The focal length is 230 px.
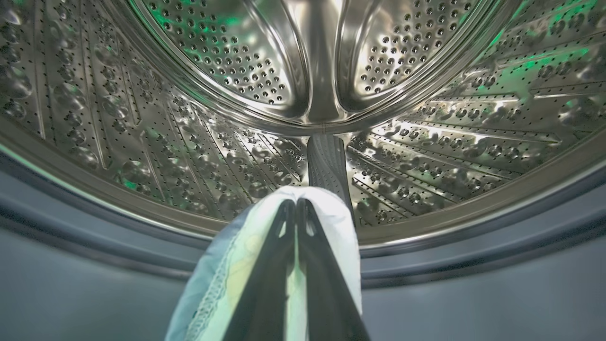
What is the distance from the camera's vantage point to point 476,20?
0.907 feet

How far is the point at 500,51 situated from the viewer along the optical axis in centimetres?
25.8

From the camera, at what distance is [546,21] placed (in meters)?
0.221

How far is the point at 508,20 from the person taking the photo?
0.834 ft
